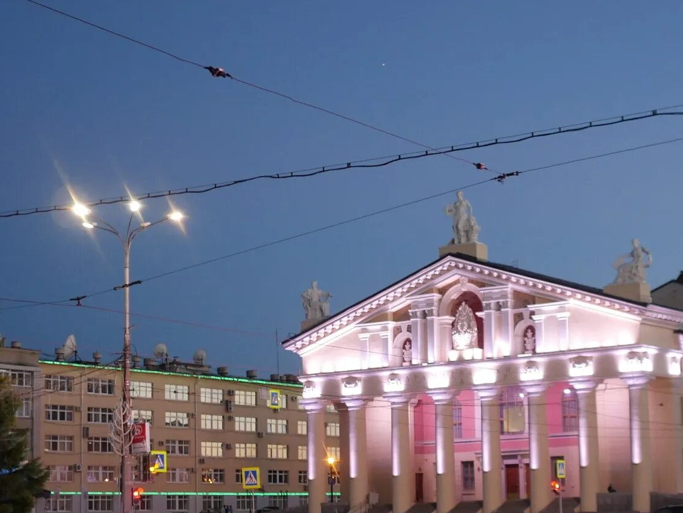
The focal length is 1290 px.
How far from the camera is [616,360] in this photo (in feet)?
250

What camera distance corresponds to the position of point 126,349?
42.8 meters

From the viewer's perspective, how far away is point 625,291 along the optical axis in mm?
77733

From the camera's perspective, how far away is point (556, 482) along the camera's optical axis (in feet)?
216

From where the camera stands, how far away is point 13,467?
47.8m

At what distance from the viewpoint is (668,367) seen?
255ft

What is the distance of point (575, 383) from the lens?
253 feet

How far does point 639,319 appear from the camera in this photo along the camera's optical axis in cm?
7569

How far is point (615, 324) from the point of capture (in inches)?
3014

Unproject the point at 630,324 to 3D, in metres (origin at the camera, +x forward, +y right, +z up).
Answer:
(75.91, 17.21, -4.04)
